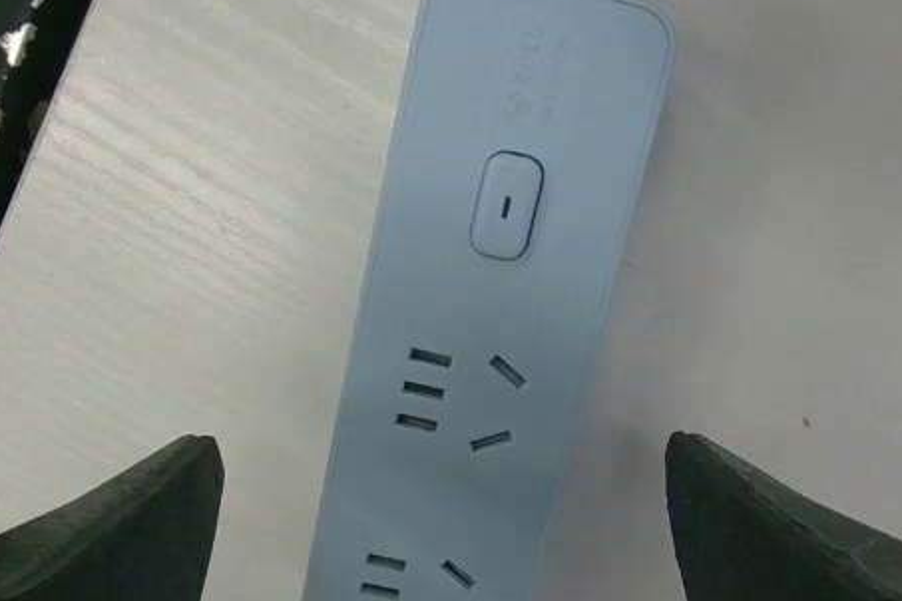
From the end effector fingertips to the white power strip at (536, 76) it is seven centimetres.
